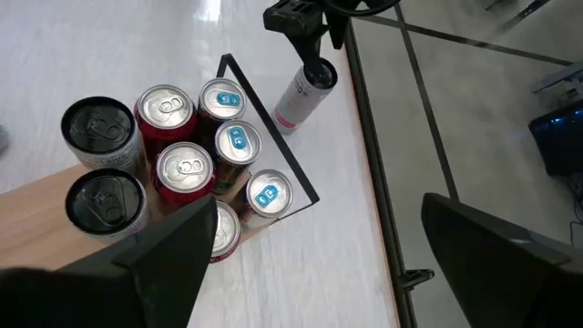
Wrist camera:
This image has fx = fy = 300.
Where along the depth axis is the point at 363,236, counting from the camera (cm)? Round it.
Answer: 54 cm
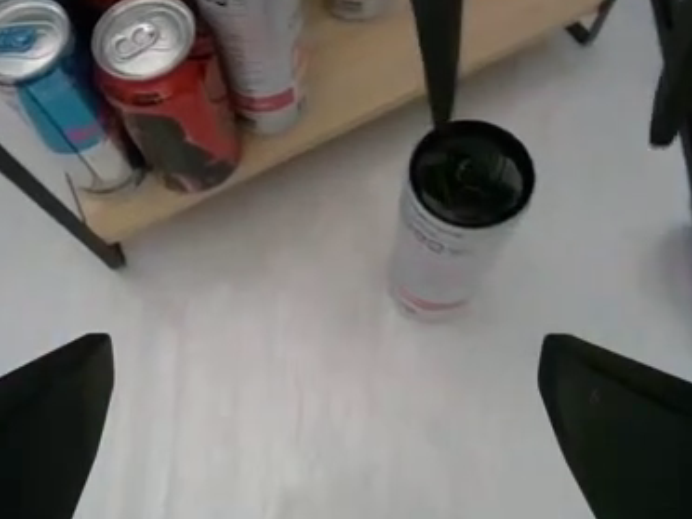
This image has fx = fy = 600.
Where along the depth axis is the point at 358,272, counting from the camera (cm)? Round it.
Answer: 43 cm
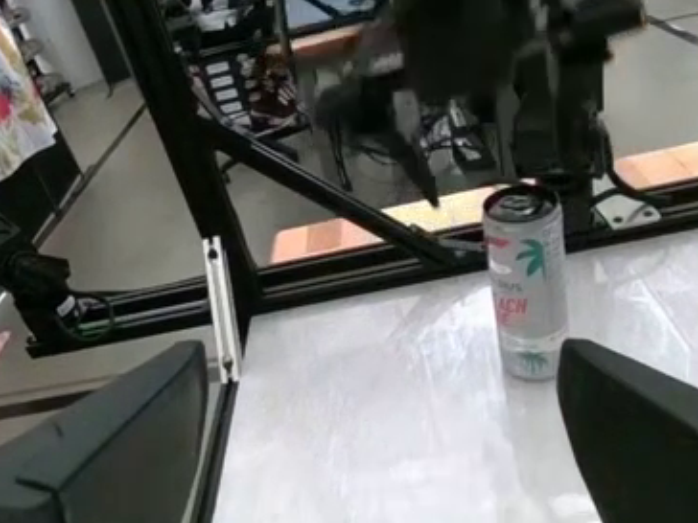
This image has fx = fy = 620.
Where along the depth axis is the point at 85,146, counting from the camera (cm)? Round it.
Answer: 441 cm
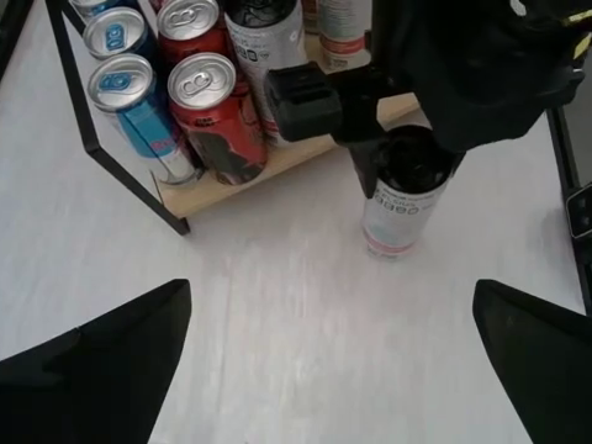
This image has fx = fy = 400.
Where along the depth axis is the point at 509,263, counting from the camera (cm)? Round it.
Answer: 40 cm
